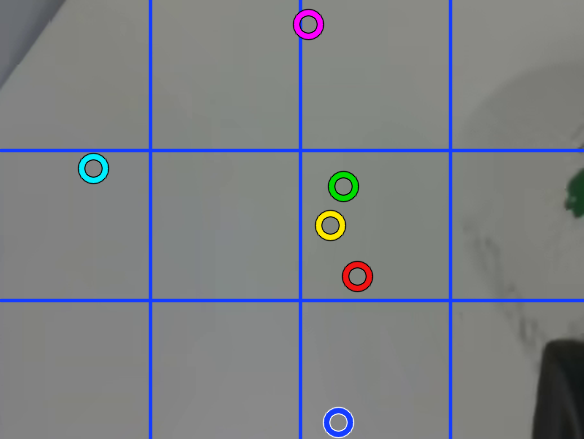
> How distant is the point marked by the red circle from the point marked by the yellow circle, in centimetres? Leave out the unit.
2.4
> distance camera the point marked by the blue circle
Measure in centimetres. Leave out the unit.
30.0
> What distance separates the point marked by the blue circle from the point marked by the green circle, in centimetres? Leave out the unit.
9.0
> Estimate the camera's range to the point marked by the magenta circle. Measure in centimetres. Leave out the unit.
31.1
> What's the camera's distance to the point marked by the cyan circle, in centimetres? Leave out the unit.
44.4
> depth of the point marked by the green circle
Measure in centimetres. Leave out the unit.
29.8
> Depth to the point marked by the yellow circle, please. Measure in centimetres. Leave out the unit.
30.3
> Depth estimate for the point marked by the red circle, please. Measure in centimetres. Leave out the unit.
29.2
